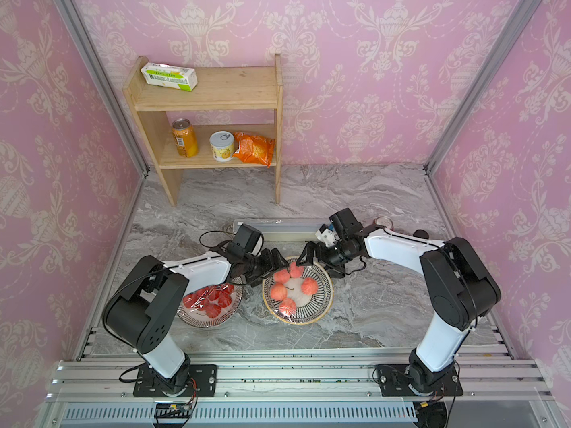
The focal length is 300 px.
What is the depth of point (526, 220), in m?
0.811
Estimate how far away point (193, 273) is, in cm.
54.4
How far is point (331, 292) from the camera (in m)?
0.867
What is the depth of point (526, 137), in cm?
80.5
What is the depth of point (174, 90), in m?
0.821
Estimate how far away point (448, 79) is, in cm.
96.6
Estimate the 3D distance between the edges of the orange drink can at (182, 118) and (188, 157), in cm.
11.9
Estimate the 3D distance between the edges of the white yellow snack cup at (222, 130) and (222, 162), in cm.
9.9
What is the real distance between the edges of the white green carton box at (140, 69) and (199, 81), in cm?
16.0
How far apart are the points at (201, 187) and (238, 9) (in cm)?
62.0
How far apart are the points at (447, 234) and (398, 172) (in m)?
0.305
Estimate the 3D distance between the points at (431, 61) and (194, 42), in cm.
72.0
